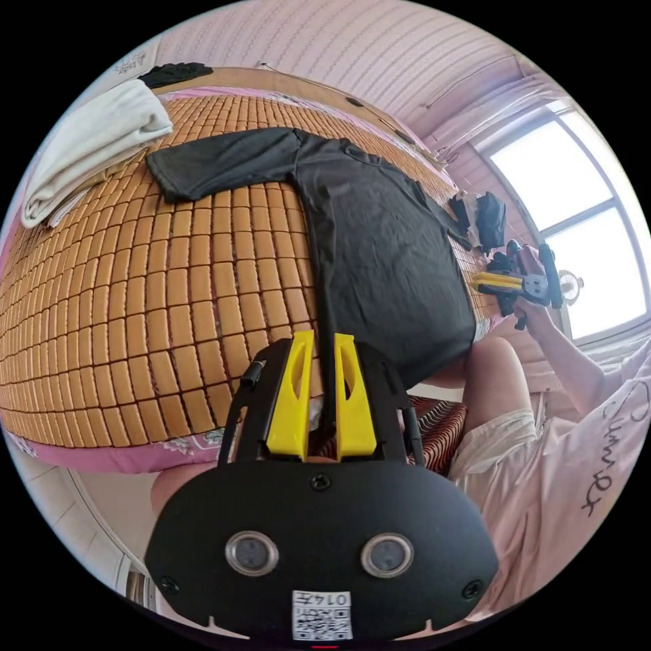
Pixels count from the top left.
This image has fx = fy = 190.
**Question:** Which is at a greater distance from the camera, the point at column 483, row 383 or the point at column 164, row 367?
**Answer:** the point at column 483, row 383

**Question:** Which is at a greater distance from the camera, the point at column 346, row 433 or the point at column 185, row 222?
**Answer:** the point at column 185, row 222

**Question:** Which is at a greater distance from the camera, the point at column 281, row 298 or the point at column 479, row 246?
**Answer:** the point at column 479, row 246

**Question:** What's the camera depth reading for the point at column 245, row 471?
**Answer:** 4.6 centimeters

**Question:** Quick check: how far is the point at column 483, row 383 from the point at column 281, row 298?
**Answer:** 51.2 centimeters

